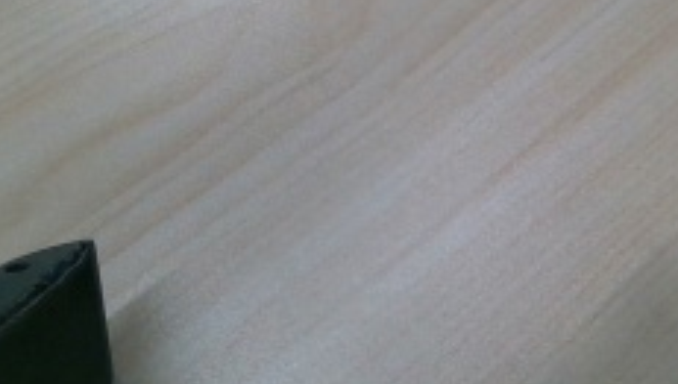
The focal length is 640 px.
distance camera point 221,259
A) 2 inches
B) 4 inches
B
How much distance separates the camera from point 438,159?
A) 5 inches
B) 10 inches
A
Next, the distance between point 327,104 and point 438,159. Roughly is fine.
1 inch
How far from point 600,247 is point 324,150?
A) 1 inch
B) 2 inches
B
